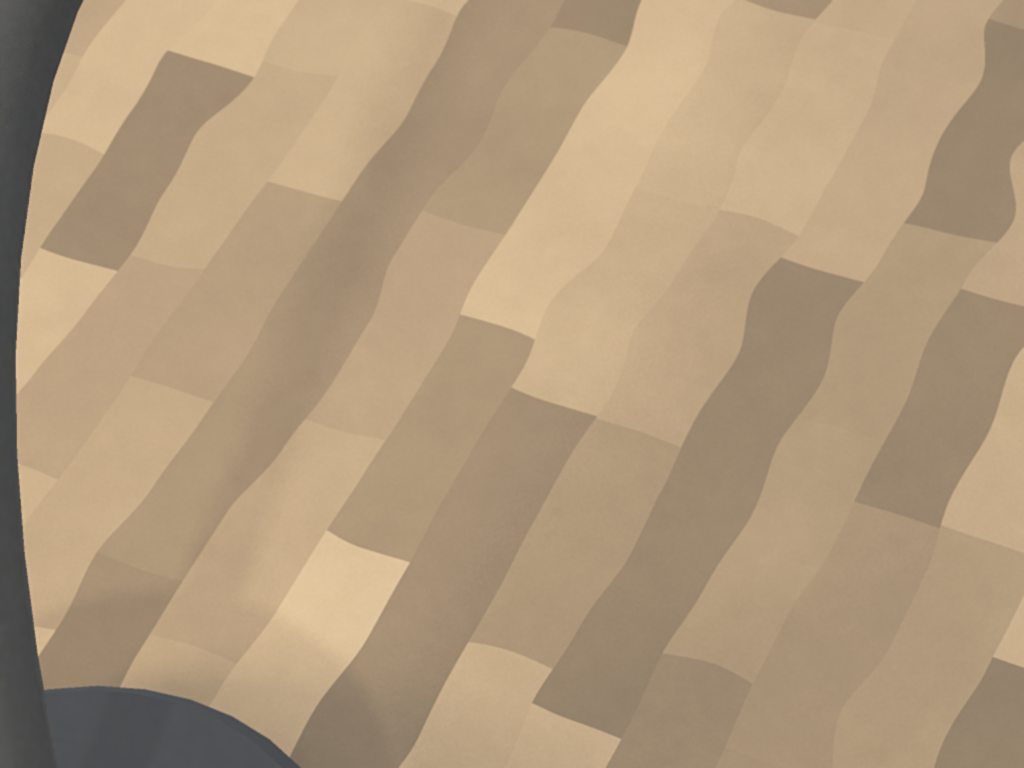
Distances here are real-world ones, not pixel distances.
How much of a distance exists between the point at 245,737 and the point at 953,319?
0.223m

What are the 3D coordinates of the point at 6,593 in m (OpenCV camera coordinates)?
(-0.099, 0.041, 0.686)

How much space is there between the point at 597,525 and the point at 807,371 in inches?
2.86

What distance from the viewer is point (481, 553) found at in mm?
868

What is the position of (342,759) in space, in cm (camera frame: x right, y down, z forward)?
(-4.0, 8.9, 82.9)

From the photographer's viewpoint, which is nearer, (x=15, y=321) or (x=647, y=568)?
(x=15, y=321)

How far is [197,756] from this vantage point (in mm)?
810

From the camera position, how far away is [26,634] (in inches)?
27.61

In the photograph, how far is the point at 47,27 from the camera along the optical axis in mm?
563

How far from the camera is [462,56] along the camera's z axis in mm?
987

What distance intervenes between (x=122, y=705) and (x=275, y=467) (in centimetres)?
9.3

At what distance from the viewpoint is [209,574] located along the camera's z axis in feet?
2.851

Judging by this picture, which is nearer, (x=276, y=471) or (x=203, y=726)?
(x=203, y=726)

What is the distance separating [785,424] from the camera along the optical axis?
88.9cm

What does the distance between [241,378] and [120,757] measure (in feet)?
0.442

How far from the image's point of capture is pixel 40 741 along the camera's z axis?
0.728m

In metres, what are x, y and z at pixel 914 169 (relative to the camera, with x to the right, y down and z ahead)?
(0.108, -0.058, 0.946)

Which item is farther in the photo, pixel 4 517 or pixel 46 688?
pixel 46 688

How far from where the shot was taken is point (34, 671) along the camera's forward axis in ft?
2.337

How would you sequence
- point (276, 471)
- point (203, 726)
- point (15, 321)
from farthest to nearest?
point (276, 471) → point (203, 726) → point (15, 321)

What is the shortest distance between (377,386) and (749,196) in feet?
0.383

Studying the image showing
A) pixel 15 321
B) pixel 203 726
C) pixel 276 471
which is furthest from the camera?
pixel 276 471

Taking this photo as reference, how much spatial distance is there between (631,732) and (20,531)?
201 mm
